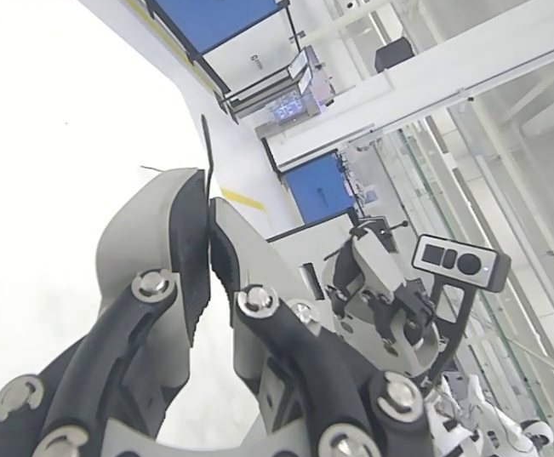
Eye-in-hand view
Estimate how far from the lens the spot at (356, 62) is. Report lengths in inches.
Roughly 199.1 inches from the viewpoint.
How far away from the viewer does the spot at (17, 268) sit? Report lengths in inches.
Roughly 9.0 inches.
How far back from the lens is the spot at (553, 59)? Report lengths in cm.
Close to 366.3 centimeters.
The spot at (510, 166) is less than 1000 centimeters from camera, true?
yes
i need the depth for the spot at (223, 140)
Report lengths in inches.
Depth: 126.9 inches.
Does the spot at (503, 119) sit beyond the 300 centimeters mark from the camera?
yes
